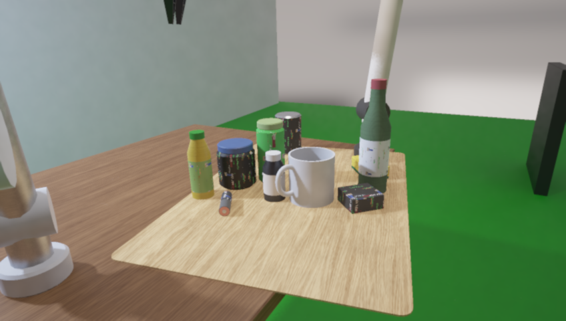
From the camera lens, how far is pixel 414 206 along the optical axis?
7.224ft

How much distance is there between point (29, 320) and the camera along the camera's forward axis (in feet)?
1.38

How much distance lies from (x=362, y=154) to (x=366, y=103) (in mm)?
211

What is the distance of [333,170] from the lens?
0.68m

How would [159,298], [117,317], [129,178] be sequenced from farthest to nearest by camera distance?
[129,178] > [159,298] > [117,317]

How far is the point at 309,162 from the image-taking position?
0.64m

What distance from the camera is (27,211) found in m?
0.44

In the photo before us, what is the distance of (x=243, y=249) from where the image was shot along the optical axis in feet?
1.80

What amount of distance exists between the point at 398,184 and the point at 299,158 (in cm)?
23.1

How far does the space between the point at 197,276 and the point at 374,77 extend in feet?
2.02

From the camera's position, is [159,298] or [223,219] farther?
[223,219]

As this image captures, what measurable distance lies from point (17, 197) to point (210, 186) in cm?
34.7

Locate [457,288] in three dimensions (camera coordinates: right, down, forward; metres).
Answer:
(0.742, 0.543, 1.481)

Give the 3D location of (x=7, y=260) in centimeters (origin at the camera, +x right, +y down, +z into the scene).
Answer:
(-37.9, 13.7, 47.9)

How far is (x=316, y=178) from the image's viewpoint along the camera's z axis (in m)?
0.65

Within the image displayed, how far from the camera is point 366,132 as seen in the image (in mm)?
691

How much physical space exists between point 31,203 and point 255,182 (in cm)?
43.8

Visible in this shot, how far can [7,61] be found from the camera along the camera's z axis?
2295 millimetres

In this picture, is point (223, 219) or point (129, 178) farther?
point (129, 178)

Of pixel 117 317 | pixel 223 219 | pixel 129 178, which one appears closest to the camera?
pixel 117 317

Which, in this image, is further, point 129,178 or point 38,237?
point 129,178

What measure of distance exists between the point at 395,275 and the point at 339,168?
41.9 cm

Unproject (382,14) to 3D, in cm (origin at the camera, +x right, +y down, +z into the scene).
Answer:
(23.2, -33.9, 81.1)
